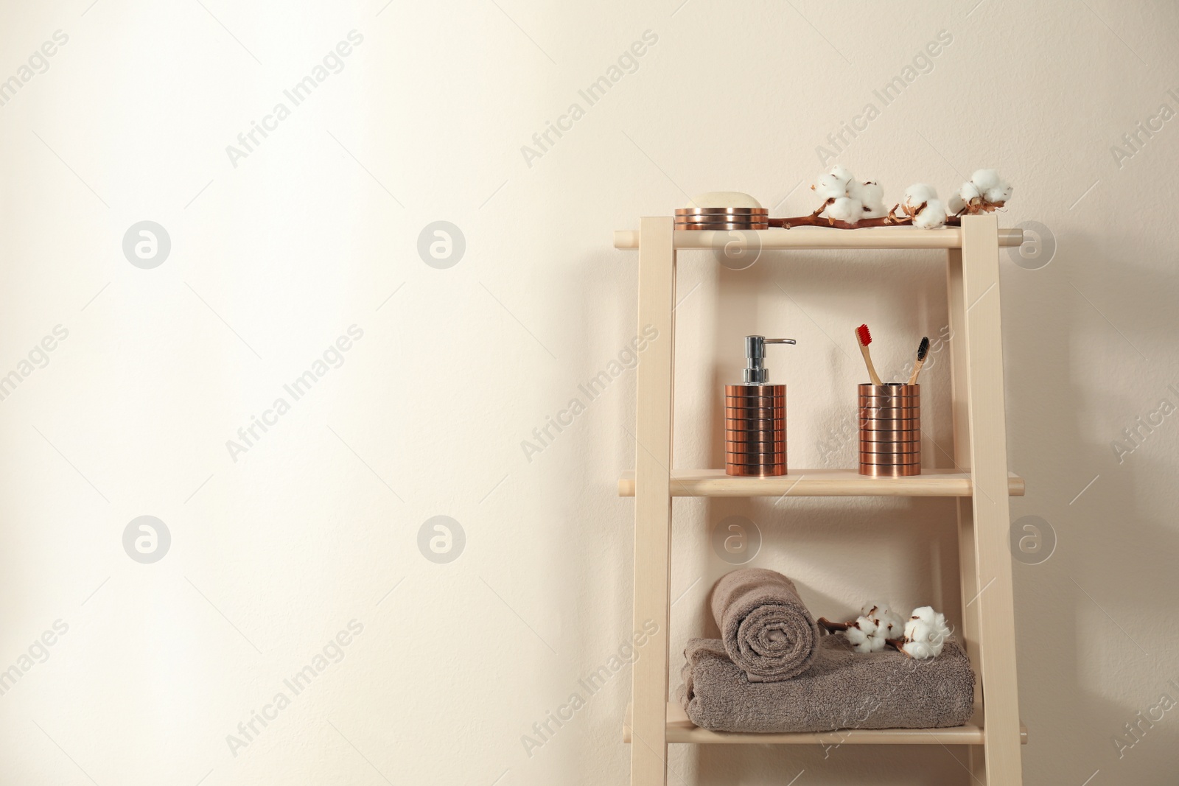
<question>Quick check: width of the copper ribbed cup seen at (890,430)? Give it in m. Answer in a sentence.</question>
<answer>I'd estimate 0.07 m.</answer>
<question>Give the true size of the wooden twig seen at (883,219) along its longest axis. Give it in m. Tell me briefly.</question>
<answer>Approximately 0.29 m.</answer>
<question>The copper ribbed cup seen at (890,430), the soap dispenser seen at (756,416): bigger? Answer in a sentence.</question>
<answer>I'd go with the soap dispenser.</answer>
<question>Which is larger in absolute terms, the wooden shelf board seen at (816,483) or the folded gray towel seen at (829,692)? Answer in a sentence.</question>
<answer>The bigger one is the wooden shelf board.</answer>
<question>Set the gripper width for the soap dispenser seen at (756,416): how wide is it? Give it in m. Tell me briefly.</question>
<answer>Close to 0.07 m.</answer>
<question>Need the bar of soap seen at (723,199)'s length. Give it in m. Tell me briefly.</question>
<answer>Looks like 0.09 m.</answer>
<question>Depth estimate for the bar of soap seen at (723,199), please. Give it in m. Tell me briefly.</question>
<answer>1.33 m from the camera.</answer>
